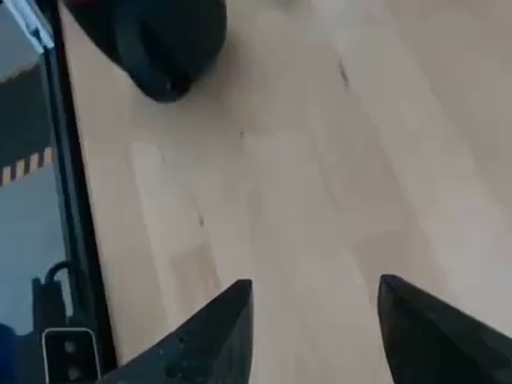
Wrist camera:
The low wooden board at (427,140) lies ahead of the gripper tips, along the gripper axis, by 18.4 centimeters.
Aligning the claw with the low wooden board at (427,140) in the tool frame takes 8.9 centimeters right and 1.5 centimeters up.
